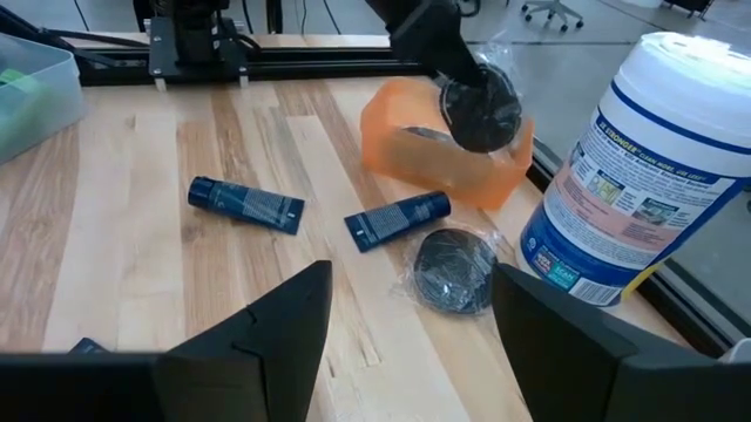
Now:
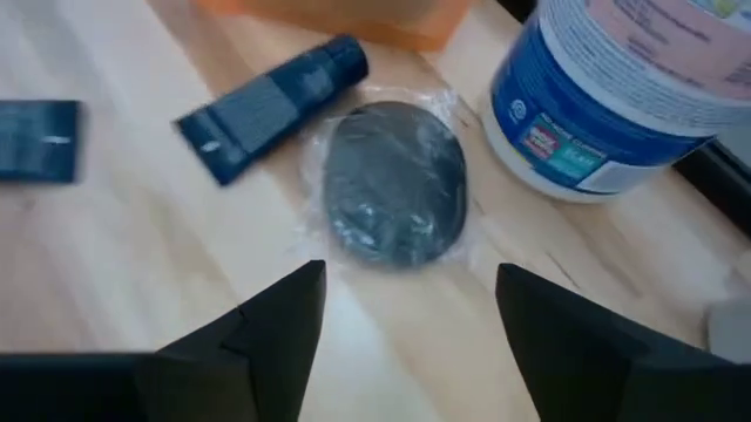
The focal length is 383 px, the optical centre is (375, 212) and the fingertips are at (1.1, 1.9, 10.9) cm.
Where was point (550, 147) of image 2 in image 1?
[548, 265]
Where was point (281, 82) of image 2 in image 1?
[402, 207]
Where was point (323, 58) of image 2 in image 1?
[426, 199]
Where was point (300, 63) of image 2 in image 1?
[414, 200]
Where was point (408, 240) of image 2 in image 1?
[457, 299]
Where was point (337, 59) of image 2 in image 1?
[434, 202]
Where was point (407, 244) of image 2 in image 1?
[456, 301]
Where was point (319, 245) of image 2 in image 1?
[407, 292]
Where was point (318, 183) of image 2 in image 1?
[412, 262]
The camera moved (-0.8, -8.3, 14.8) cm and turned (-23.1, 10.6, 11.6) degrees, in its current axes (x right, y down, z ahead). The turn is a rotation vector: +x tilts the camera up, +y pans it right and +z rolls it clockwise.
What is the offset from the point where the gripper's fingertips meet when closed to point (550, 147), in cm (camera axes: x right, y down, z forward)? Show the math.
In image 1: (548, 265)
Lens distortion: small
With the camera's turn undone = (548, 265) rotated by (23.1, -10.6, -11.6) degrees = (465, 81)
Disparity in x = 465 - 550 = -85 px
Pixels from centre = 465 - 375 = 90 px
Depth = (focal length × move right - pixels from centre × move ahead) / disparity = (383 × (-0.8) - 90 × 14.8) / (-85) = (-306.4 - 1332) / (-85) = -1638.4 / (-85) = 19.3 cm
Right of the camera = (x - centre x) × depth / focal length = (550 - 375) × 19.3 / 383 = 8.8 cm
Down from the camera = (y - centre y) × depth / focal length = (147 - 212) × 19.3 / 383 = -3.3 cm
Offset = (right, down, depth) - fingertips = (8.8, -3.3, 19.3) - (1.1, 1.9, 10.9) = (7.7, -5.2, 8.4) cm
Between the fingers? no
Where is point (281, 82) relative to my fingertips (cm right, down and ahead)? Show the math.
In image 1: (402, 207)
Lens distortion: small
With the camera's turn undone = (402, 207) rotated by (23.1, -10.6, -11.6) degrees = (311, 45)
Disparity in y = 45 - 82 = -37 px
Pixels from centre = 45 - 212 = -167 px
Depth = (focal length × move down - pixels from centre × move ahead) / disparity = (383 × (-8.3) - (-167) × 14.8) / (-37) = (-3178.9 - (-2471.6)) / (-37) = -707.3 / (-37) = 19.1 cm
Right of the camera = (x - centre x) × depth / focal length = (281 - 375) × 19.1 / 383 = -4.7 cm
Down from the camera = (y - centre y) × depth / focal length = (82 - 212) × 19.1 / 383 = -6.5 cm
Offset = (right, down, depth) - fingertips = (-4.7, -6.5, 19.1) - (1.1, 1.9, 10.9) = (-5.8, -8.4, 8.2) cm
Between the fingers? no
